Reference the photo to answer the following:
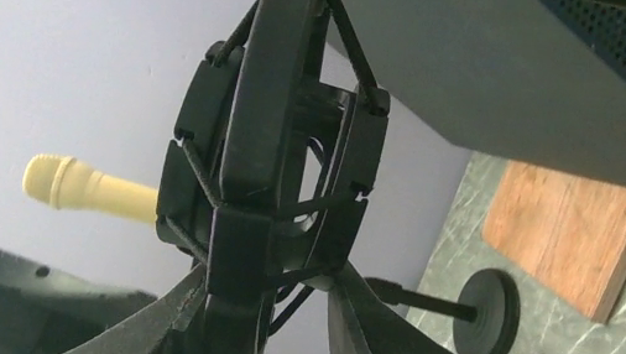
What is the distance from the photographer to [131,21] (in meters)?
0.707

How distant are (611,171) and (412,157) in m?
0.386

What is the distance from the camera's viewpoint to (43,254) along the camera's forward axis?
0.776m

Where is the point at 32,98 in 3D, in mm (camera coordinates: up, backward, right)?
(107, -721, -382)

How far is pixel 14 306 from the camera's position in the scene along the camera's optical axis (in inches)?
12.18

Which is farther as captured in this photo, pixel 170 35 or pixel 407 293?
pixel 170 35

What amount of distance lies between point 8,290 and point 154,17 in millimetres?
488

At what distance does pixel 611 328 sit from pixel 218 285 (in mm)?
417

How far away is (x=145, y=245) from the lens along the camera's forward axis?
2.579 feet

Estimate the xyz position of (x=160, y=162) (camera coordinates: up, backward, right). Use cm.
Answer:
(2.0, -75.7, -21.7)

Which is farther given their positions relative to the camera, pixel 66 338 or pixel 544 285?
pixel 544 285

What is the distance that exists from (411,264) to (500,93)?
1.491 ft

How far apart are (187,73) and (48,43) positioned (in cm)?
18.5

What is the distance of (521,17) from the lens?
28.8 centimetres

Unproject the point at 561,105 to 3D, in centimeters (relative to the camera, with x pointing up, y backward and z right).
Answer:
(4.7, -36.1, 16.4)

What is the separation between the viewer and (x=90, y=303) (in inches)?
11.78

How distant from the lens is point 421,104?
63.0 centimetres

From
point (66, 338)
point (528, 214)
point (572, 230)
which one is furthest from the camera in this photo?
point (528, 214)

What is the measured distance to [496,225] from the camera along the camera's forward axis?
1.987 ft

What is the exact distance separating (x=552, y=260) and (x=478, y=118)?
0.148 m

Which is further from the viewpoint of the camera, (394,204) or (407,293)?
(394,204)

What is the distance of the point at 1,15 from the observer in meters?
0.693

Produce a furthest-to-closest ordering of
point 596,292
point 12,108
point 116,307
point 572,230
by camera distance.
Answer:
1. point 12,108
2. point 572,230
3. point 596,292
4. point 116,307
